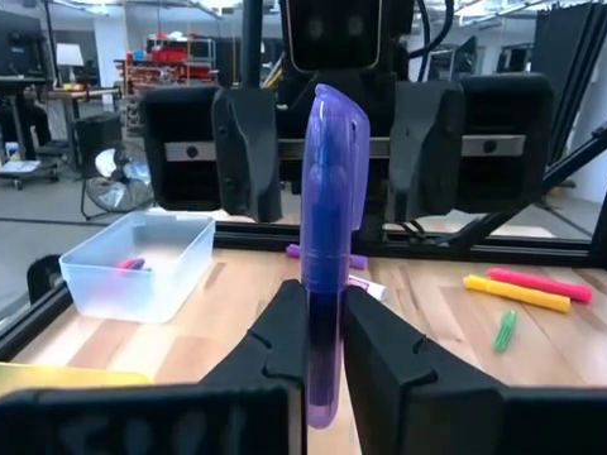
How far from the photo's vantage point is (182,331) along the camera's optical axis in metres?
0.43

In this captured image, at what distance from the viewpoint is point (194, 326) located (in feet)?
1.43

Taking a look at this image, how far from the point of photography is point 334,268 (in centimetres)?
9.4

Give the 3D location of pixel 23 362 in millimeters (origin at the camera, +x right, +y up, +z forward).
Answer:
(-261, -125, 369)

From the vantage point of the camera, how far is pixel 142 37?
463.8cm

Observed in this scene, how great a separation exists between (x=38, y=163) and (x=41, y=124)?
0.45m

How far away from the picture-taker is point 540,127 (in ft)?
0.60

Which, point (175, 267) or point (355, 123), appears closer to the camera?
point (355, 123)

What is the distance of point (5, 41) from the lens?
10.691 ft

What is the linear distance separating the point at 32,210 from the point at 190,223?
3.05m

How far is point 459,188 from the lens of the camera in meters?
0.20

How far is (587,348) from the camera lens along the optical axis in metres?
0.43

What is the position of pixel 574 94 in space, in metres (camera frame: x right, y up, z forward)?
(2.412, 1.188, 3.688)

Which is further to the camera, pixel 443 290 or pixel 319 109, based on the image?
pixel 443 290

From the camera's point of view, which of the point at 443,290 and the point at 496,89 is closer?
the point at 496,89

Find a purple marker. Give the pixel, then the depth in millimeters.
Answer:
[334, 190], 89 millimeters

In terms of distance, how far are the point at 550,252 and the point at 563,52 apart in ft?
13.01

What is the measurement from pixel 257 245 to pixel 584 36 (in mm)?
4114
